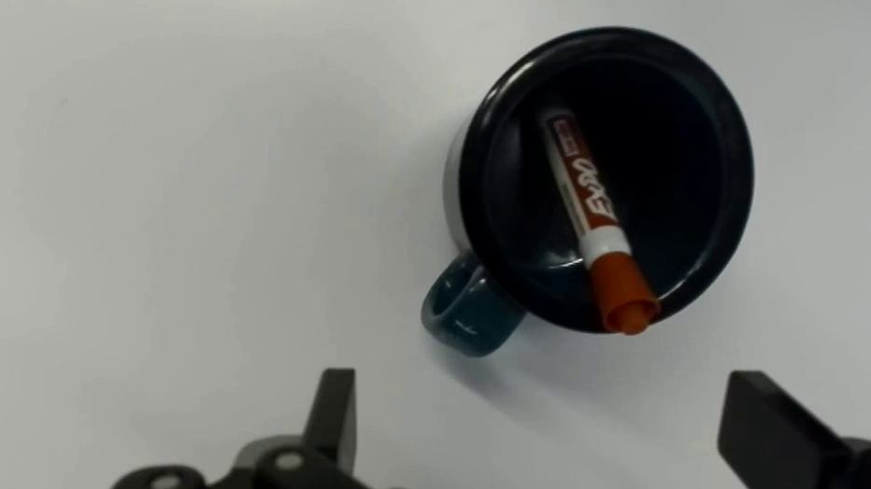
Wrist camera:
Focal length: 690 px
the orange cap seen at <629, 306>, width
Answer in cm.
1.7 centimetres
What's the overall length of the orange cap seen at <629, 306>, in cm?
3.0 centimetres
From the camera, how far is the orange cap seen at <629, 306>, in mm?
232 millimetres
